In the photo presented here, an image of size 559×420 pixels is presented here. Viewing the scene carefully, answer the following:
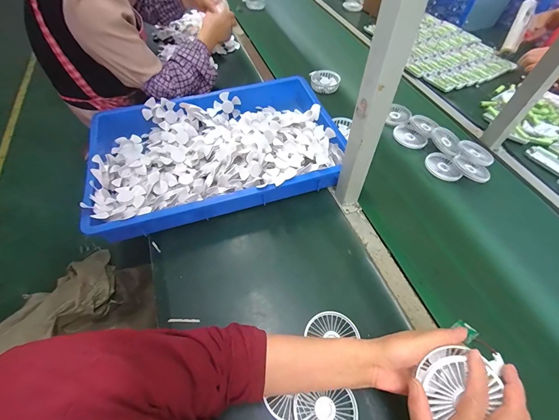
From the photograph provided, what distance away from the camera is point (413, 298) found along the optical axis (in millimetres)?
498

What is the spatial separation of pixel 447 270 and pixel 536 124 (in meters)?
0.48

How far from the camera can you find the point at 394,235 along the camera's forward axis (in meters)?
0.71

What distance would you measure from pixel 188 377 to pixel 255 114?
0.54 meters

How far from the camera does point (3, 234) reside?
1431mm

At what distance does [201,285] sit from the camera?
53.7 centimetres

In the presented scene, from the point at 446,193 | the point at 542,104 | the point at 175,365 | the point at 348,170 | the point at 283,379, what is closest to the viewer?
the point at 175,365

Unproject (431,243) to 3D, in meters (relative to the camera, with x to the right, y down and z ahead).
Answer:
(0.363, 0.080, 0.670)

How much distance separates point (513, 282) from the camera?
567 millimetres

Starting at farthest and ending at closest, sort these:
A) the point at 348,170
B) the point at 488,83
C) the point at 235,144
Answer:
1. the point at 488,83
2. the point at 235,144
3. the point at 348,170

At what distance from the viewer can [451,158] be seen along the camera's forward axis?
69.3 cm

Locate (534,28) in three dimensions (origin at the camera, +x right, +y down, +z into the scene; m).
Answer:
(0.915, -0.650, 1.008)

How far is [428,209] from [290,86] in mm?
492

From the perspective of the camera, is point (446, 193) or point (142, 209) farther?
point (446, 193)

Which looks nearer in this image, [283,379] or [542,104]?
[283,379]

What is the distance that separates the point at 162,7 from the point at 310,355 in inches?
45.85

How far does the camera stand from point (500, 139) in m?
0.70

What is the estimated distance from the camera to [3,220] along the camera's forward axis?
143.9 centimetres

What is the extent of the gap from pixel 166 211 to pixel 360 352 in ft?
1.32

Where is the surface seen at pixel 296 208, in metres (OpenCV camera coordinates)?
(0.037, -0.004, 0.604)

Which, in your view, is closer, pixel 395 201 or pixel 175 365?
pixel 175 365

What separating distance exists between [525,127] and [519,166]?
0.15 m

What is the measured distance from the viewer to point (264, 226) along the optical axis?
595mm
